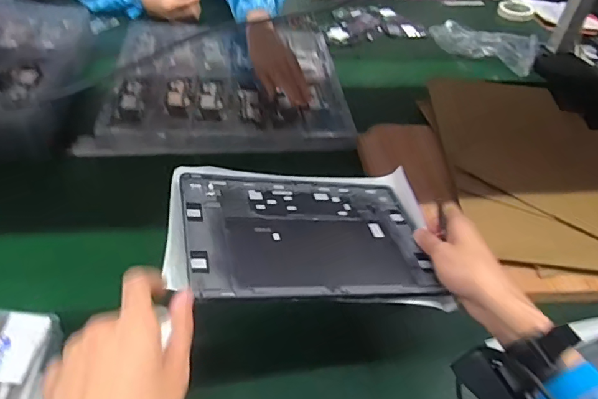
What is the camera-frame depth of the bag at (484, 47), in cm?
120.2
